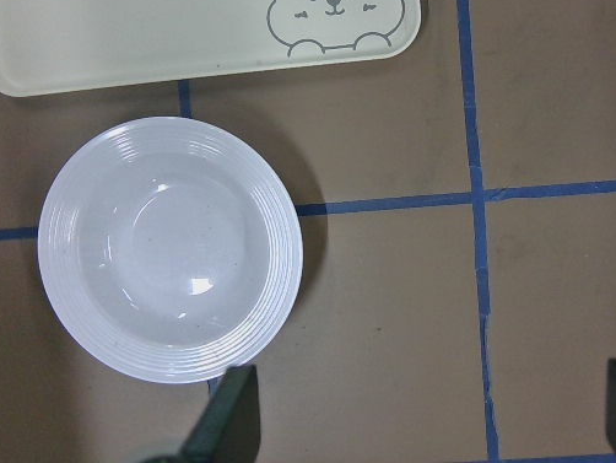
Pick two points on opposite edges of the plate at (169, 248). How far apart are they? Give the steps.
Real size ≈ 22.3 cm
Edges: (50, 305), (288, 195)
Apparent size = √((288 − 50)² + (305 − 195)²) = 262 px
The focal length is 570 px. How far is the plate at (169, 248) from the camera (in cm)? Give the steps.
Depth = focal length × real size ÷ apparent size = 570 × 22.3 ÷ 262 = 48.5 cm
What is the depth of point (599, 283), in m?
0.487
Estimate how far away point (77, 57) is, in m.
0.492
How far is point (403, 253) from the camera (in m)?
0.493
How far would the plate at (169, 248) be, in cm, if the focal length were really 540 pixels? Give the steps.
Depth = focal length × real size ÷ apparent size = 540 × 22.3 ÷ 262 = 46.0 cm
